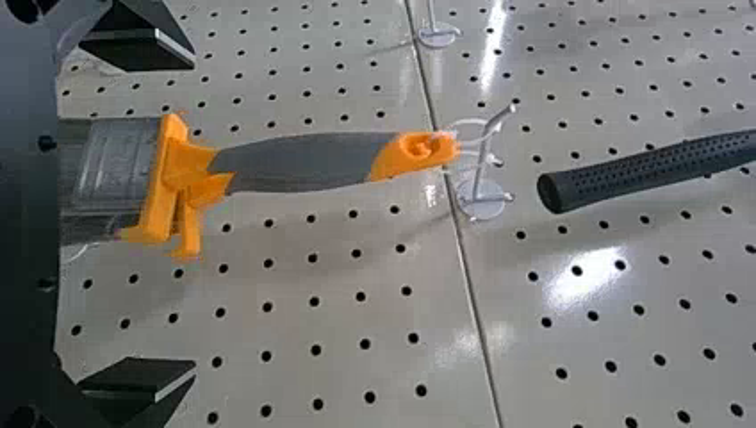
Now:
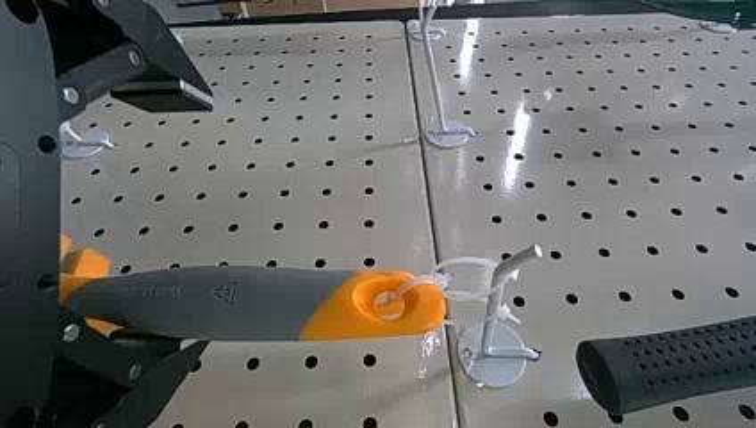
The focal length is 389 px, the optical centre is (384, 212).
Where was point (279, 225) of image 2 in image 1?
[308, 120]
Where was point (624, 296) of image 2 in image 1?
[575, 155]
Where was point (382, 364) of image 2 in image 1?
[404, 212]
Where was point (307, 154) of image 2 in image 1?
[319, 59]
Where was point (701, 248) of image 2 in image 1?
[633, 117]
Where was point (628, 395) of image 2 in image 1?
[567, 199]
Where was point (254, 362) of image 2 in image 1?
[311, 218]
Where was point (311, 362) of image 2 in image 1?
[352, 214]
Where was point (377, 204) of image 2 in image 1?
[384, 98]
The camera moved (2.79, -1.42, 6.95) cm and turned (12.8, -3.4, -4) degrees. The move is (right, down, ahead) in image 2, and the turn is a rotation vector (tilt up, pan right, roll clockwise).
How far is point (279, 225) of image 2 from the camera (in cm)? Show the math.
In image 1: (308, 120)
Lens distortion: small
With the camera's turn undone = (308, 120) rotated by (-12.8, 3.4, 4) degrees = (337, 205)
Parallax in x = 337 - 279 = 58 px
Pixels from centre = 337 - 384 = -47 px
Depth = (focal length * move right - pixels from centre * move ahead) / parallax = (389 * 2.79 - (-47) * 6.95) / 58 = (1085.31 - (-326.65)) / 58 = 1411.96 / 58 = 24.3 cm
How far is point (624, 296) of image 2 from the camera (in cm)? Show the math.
In image 1: (575, 155)
Lens distortion: small
With the camera's turn undone = (575, 155) rotated by (-12.8, 3.4, 4) degrees = (604, 257)
Parallax in y = 257 - 296 = -39 px
Pixels from centre = 257 - 212 = 45 px
Depth = (focal length * move down - pixels from centre * move ahead) / parallax = (389 * (-1.42) - 45 * 6.95) / (-39) = (-552.38 - 312.75) / (-39) = -865.13 / (-39) = 22.2 cm
